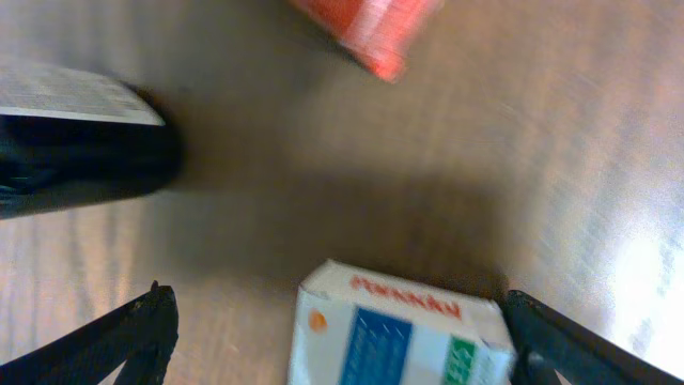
[request] If I nudge the dark bottle at [91, 149] horizontally to decrease its separation from the gripper, does it move left or right?
[reply] right
[request] In the camera's view, which direction should the gripper travel to reach the dark bottle at [91, 149], left or right?
[reply] left
